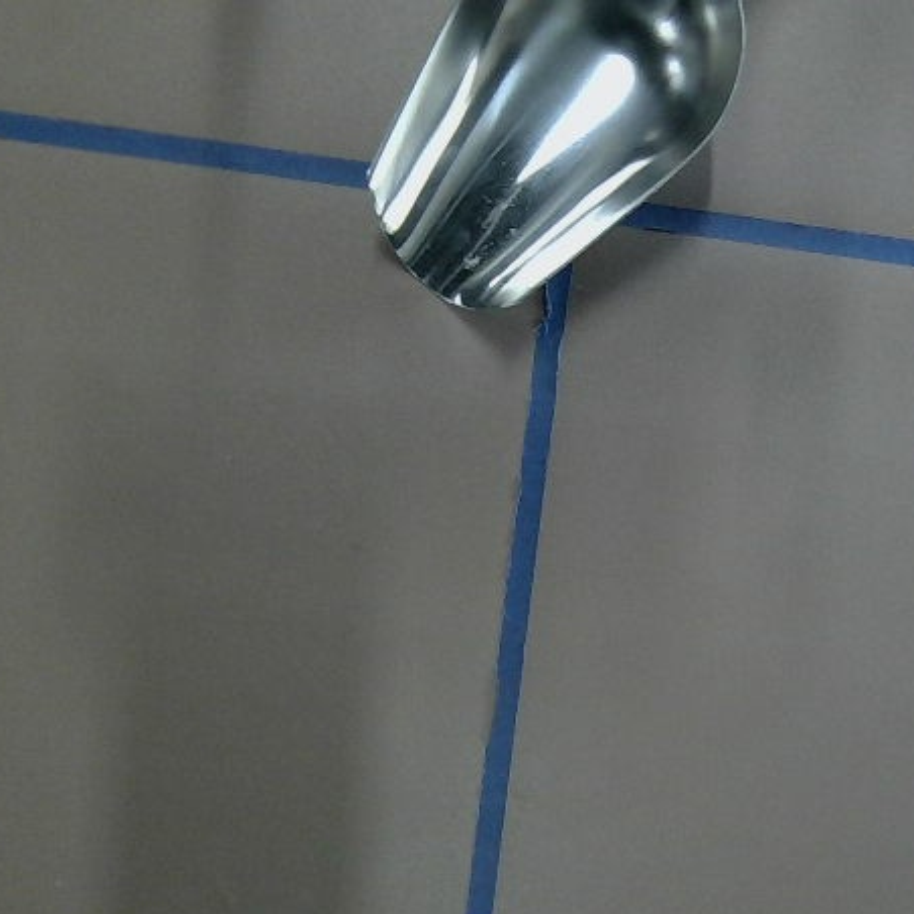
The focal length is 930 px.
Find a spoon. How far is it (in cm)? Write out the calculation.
Location: (551, 112)
Edge pixels: (379, 153), (692, 153)
Apparent span = 692 - 379 = 313 px
True span ≈ 11.3 cm
Depth = focal length * true span / apparent span = 930 * 11.3 / 313 = 33.6 cm
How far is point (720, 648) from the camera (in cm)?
36.3
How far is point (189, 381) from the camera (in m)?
0.346
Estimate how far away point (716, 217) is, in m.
0.360
